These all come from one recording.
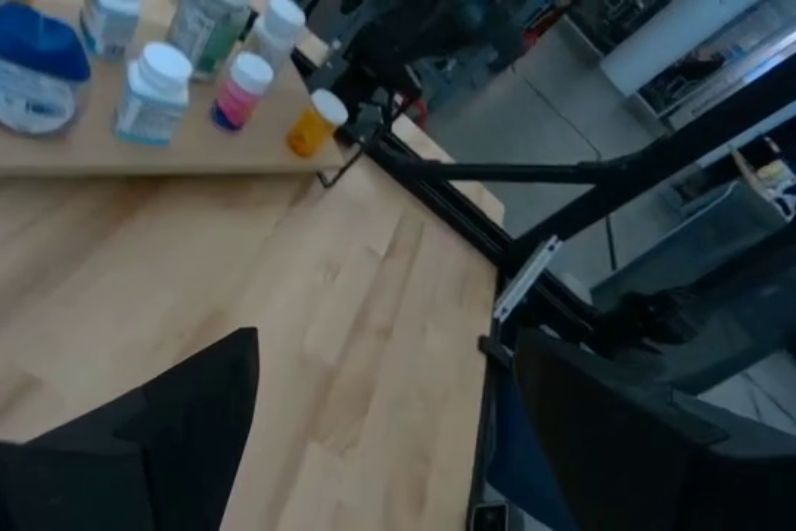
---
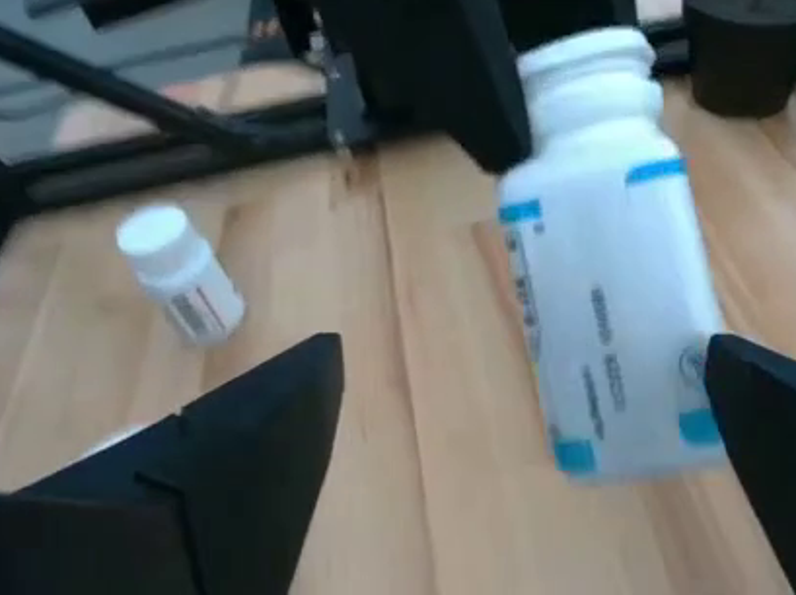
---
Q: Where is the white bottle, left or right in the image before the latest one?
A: left
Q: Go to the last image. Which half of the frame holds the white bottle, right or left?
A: right
